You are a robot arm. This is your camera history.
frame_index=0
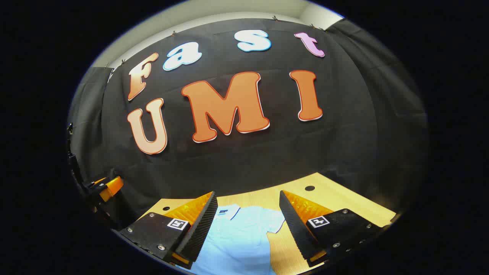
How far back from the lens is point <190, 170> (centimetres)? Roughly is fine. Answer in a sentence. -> From the viewpoint of this photo, point <190, 170> is 56 centimetres away.
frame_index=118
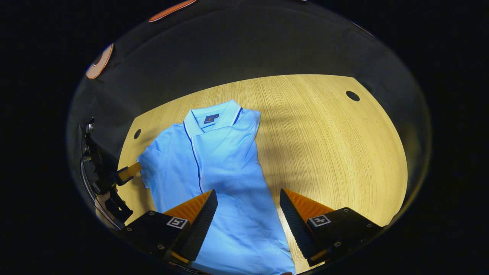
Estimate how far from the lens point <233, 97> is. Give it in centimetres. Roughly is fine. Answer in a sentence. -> The distance from the camera to point <233, 97> comes out to 32 centimetres.
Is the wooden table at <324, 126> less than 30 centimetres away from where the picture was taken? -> Yep.
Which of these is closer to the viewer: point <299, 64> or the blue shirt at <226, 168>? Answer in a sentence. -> For point <299, 64> versus the blue shirt at <226, 168>, closer to the camera is the blue shirt at <226, 168>.
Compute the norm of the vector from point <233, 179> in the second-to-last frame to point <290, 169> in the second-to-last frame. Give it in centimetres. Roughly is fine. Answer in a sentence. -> The distance separating point <233, 179> in the second-to-last frame and point <290, 169> in the second-to-last frame is roughly 31 centimetres.
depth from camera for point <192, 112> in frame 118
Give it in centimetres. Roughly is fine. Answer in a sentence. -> In camera coordinates, point <192, 112> in frame 118 has a depth of 32 centimetres.
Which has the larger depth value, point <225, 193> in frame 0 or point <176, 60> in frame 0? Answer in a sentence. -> Between point <225, 193> in frame 0 and point <176, 60> in frame 0, the object deeper in the scene is point <225, 193> in frame 0.
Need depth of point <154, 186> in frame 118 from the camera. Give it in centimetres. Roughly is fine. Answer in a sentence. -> In camera coordinates, point <154, 186> in frame 118 has a depth of 23 centimetres.
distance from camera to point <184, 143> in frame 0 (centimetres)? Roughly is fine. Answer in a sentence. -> Point <184, 143> in frame 0 lies at roughly 53 centimetres from the camera.
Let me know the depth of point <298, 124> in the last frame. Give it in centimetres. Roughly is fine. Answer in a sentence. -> The depth at point <298, 124> in the last frame is 24 centimetres.
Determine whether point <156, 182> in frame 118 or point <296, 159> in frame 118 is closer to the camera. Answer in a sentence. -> In the comparison between point <156, 182> in frame 118 and point <296, 159> in frame 118, the closer to the camera is point <296, 159> in frame 118.
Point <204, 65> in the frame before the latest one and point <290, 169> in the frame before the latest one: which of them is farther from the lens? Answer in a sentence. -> Seen from the camera, of point <204, 65> in the frame before the latest one and point <290, 169> in the frame before the latest one the further one is point <290, 169> in the frame before the latest one.
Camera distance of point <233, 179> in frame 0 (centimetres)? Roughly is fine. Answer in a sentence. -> Looking through the camera, point <233, 179> in frame 0 is about 60 centimetres away.
